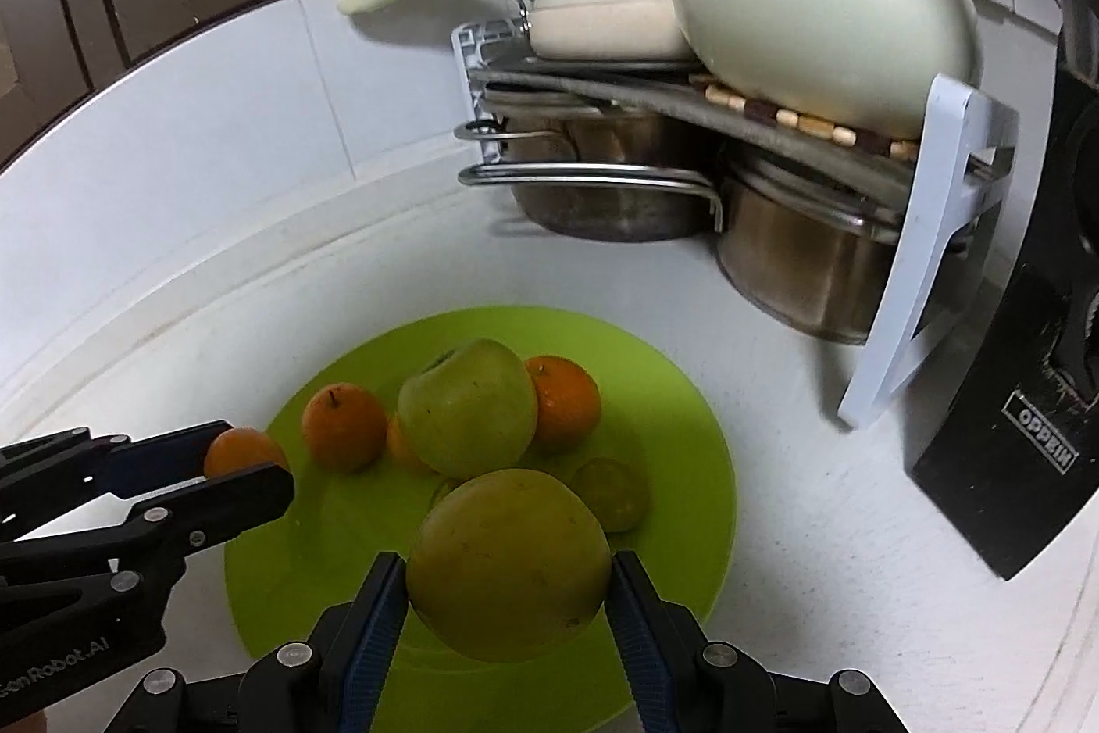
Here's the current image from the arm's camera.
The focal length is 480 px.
The range from the camera to the yellow fruit near (614, 492) is 0.17 meters.
In reality, the large yellow-green fruit near (509, 563) is 0.05 meters wide.
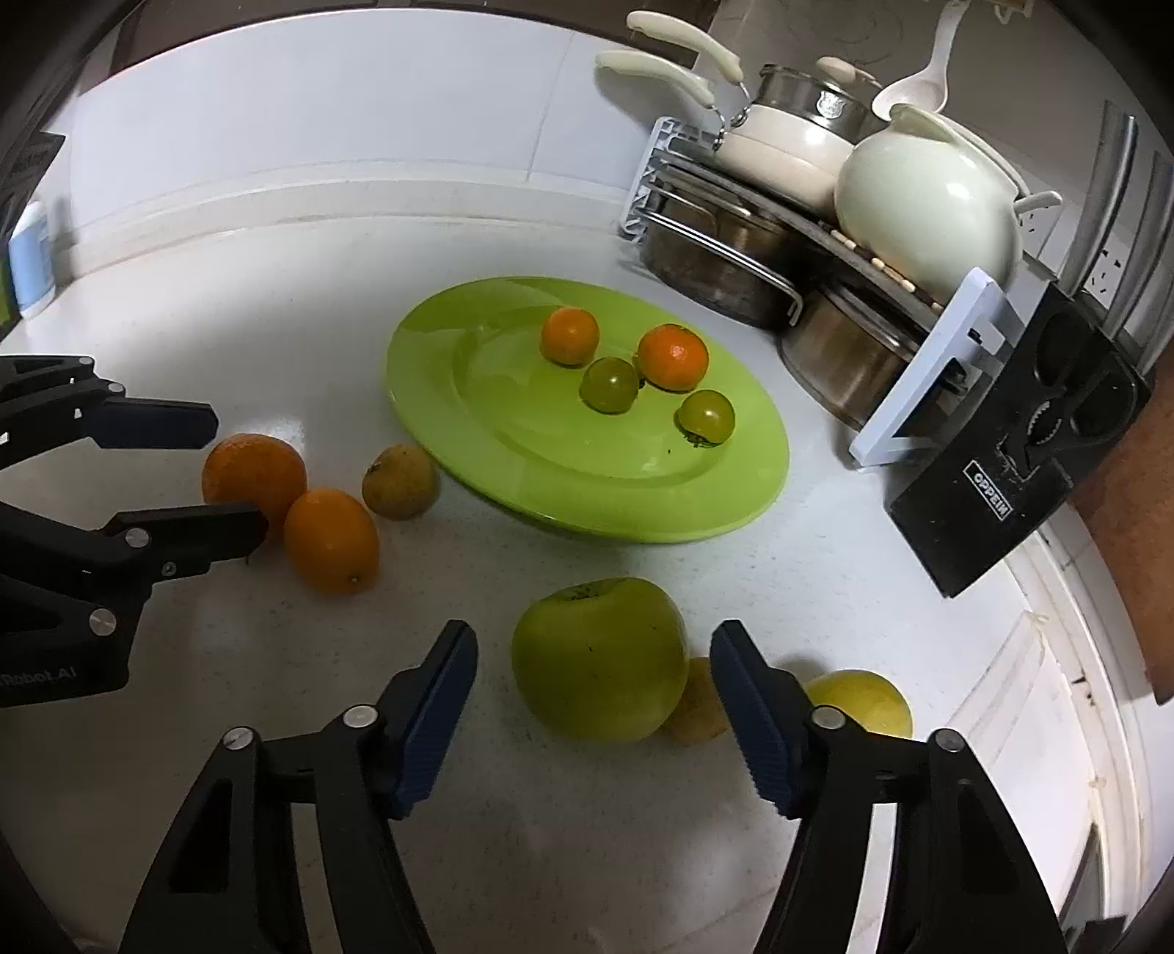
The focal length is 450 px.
The range from the camera to the green fruit near (609, 385) is 0.22 meters.
